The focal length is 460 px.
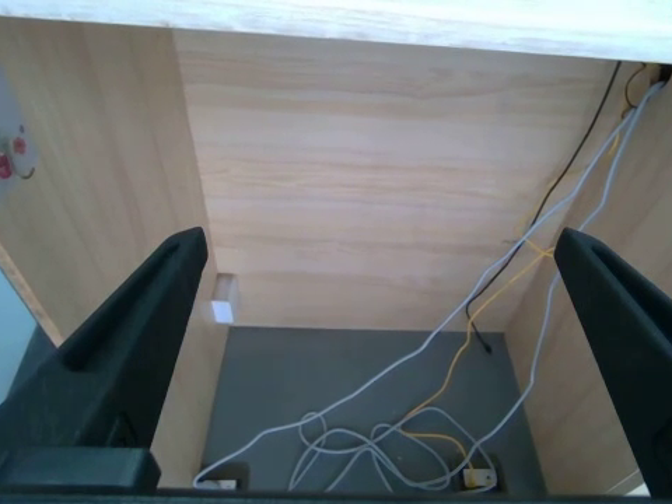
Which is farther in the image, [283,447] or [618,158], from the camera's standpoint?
[283,447]

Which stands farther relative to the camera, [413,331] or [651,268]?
[413,331]

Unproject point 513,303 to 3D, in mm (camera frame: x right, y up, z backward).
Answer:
(423, -125, -1077)

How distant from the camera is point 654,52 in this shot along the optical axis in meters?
0.226

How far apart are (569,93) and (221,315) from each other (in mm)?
778

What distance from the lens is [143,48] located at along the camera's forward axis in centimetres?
56.4

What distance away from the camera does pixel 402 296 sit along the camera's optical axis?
42.09 inches

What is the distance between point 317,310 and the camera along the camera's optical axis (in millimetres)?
1104

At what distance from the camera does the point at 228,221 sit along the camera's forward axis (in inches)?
35.50

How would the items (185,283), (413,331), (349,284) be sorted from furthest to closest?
(413,331), (349,284), (185,283)

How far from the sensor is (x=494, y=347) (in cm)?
112.9

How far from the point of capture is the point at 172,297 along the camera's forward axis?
0.110 meters

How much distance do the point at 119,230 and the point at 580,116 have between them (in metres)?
0.712

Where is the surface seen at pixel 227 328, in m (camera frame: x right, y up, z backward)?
(-0.262, -0.189, -1.120)

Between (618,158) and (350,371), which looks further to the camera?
(350,371)

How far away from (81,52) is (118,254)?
8.24 inches

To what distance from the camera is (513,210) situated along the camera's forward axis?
2.912 ft

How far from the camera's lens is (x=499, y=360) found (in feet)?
3.641

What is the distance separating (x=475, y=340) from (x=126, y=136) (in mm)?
922

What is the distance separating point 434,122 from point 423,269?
0.359m

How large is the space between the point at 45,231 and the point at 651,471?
449 mm

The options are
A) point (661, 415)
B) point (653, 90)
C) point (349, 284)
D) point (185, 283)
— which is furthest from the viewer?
point (349, 284)

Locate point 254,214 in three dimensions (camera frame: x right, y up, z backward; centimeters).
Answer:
(-15.6, 6.9, -89.1)
